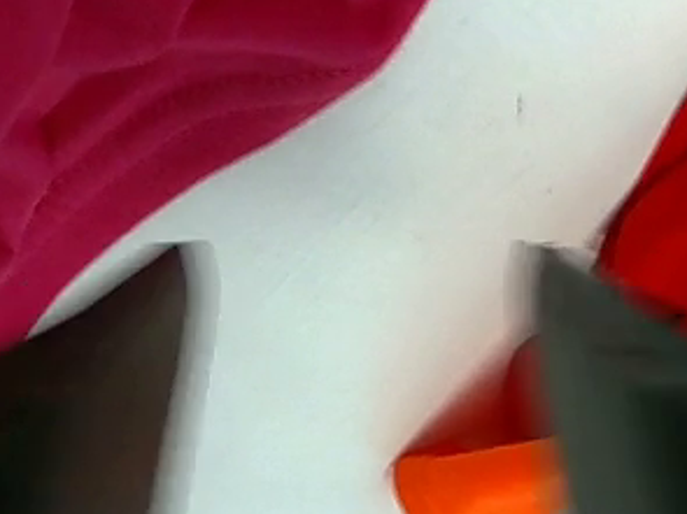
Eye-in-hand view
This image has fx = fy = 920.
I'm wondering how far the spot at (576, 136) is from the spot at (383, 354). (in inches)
About 3.8 in
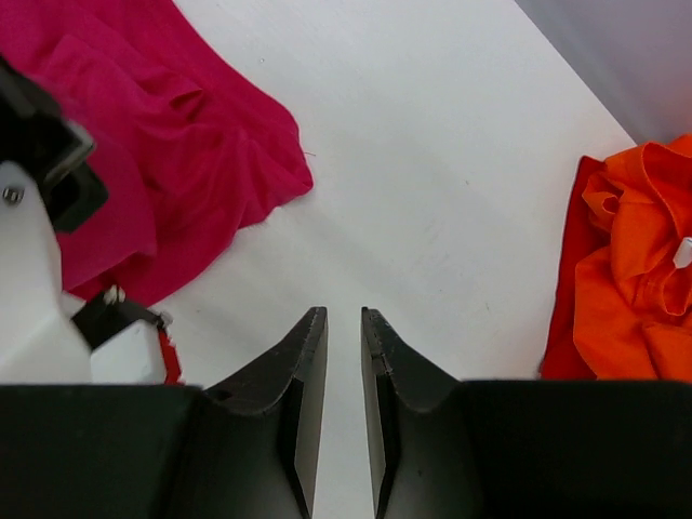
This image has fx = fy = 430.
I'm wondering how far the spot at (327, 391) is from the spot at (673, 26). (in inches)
About 17.1 in
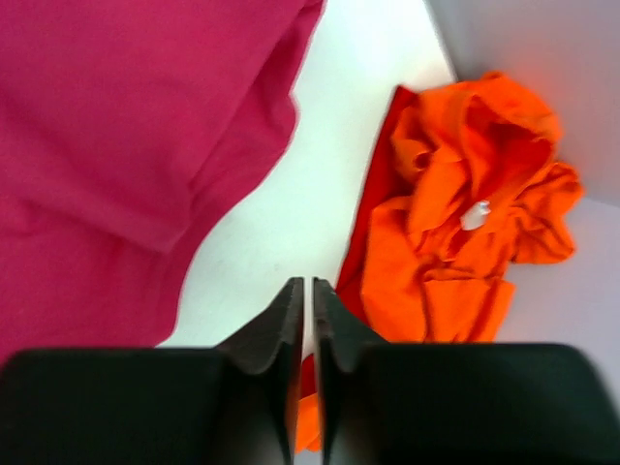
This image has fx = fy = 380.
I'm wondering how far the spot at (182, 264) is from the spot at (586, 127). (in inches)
About 14.7 in
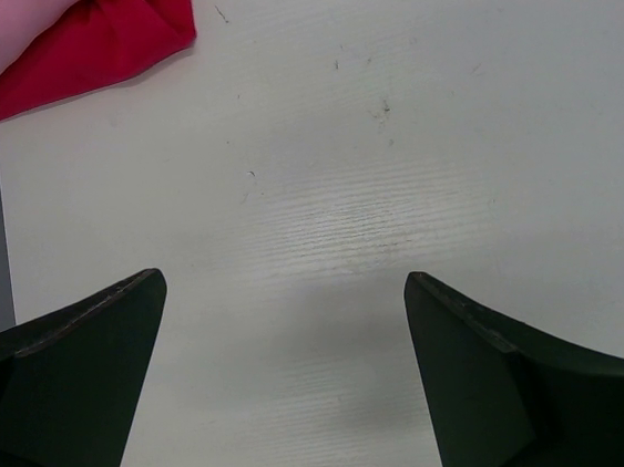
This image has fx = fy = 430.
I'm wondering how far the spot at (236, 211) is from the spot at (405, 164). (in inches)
About 4.4 in
